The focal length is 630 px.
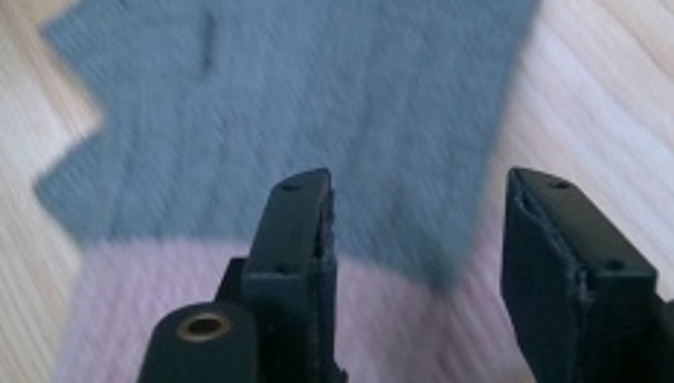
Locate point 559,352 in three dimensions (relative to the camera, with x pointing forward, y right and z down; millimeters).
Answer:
(76, 27, 19)

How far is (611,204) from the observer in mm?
159

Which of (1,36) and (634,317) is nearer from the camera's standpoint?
(634,317)

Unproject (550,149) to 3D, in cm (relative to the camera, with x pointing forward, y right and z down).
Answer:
(16.5, 5.7, -1.1)

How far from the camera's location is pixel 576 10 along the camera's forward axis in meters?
0.173

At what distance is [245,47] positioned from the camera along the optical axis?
17.6cm

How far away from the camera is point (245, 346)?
66 millimetres

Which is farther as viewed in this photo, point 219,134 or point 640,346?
point 219,134

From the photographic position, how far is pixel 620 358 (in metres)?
0.071

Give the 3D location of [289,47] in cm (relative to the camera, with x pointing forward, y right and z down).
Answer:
(17.3, -1.3, -3.9)

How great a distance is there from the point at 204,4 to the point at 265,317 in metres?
0.133

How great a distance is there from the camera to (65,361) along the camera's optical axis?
166mm

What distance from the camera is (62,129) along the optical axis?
184mm

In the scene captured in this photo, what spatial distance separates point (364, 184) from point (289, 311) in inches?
3.70

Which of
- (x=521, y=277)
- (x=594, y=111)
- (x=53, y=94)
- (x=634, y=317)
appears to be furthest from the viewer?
(x=53, y=94)

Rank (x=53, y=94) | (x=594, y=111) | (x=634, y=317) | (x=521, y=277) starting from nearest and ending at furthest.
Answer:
1. (x=634, y=317)
2. (x=521, y=277)
3. (x=594, y=111)
4. (x=53, y=94)

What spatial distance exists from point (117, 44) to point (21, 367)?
0.300 ft

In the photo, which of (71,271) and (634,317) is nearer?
(634,317)

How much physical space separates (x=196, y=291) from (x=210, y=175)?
0.100 ft

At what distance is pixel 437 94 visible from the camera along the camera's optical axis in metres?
0.168

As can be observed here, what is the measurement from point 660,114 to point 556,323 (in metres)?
0.111

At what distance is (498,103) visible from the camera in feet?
0.550

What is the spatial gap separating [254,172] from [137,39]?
0.054m
